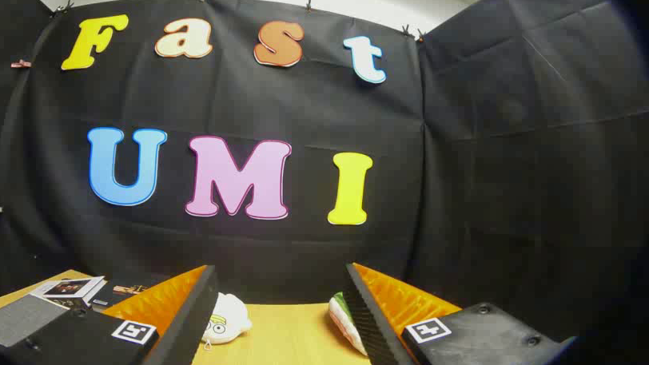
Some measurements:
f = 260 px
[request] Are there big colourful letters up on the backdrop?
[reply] Yes, there are.
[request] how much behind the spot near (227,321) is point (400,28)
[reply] 0.741 m
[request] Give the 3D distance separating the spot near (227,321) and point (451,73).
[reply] 1.402 m
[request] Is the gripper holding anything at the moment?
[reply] No, its jaws are open with nothing held between them.
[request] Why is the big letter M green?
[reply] It isn't green; it's pinkish purple.
